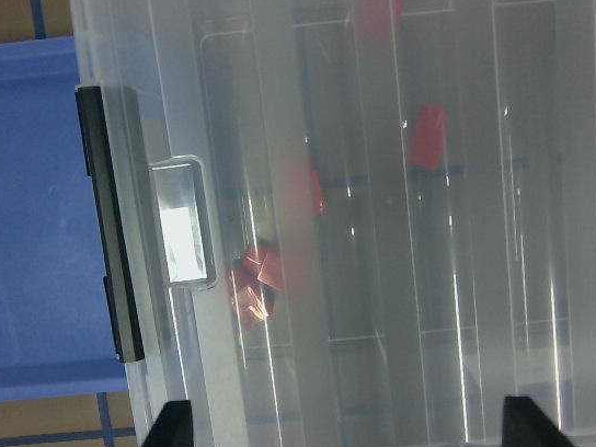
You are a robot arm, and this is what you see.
Say which is nearer to the lens: the spot at (55, 128) or the spot at (111, 117).

The spot at (111, 117).

Looking at this photo, is the spot at (99, 156) farther from the camera than the spot at (22, 75)?

No.

So how far away from us is the spot at (7, 70) in this picture?

47.2 centimetres.

Tell me the depth offset from the spot at (116, 121) to the spot at (105, 409).

22.3 centimetres.

How far apart, point to point, are the spot at (22, 75) and the spot at (7, 70)?

1.3 centimetres.

